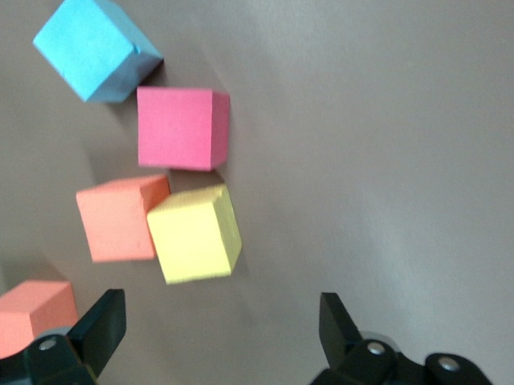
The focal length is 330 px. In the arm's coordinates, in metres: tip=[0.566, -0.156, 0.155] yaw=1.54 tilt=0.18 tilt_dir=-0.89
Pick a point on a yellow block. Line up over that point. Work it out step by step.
Yellow block: pixel (195, 235)
Going straight down, the gripper lands at: (256, 213)
Gap right in the picture ≈ -0.044 m
Gap up in the picture ≈ -0.001 m
Picture right, in the arm's axes = (cos(yaw), sin(yaw)) = (cos(1.54), sin(1.54)) = (0.031, 1.000)
Picture up, in the arm's axes = (-sin(yaw), cos(yaw)) = (-1.000, 0.031)
Move = gap right · picture right + gap up · picture up = -0.044 · (0.031, 1.000) + (-0.001) · (-1.000, 0.031) = (0.000, -0.044) m
Target = tip + move = (0.566, -0.156) + (0.000, -0.044) = (0.566, -0.200) m
Distance to move = √(0.000² + (-0.044)²) = 0.044 m
Lined up to begin with (within 0.02 m)? 0.044 ≥ 0.02, so no
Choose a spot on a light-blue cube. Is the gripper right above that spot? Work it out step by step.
Light-blue cube: pixel (95, 43)
Going straight down, the gripper lands at: (256, 213)
Gap right in the picture ≈ -0.116 m
Gap up in the picture ≈ 0.151 m
Picture right, in the arm's axes = (cos(yaw), sin(yaw)) = (cos(1.54), sin(1.54)) = (0.031, 1.000)
Picture up, in the arm's axes = (-sin(yaw), cos(yaw)) = (-1.000, 0.031)
Move = gap right · picture right + gap up · picture up = -0.116 · (0.031, 1.000) + 0.151 · (-1.000, 0.031) = (-0.155, -0.111) m
Target = tip + move = (0.566, -0.156) + (-0.155, -0.111) = (0.411, -0.267) m
Distance to move = √((-0.155)² + (-0.111)²) = 0.191 m
Lined up (within 0.02 m)? 0.191 ≥ 0.02, so no
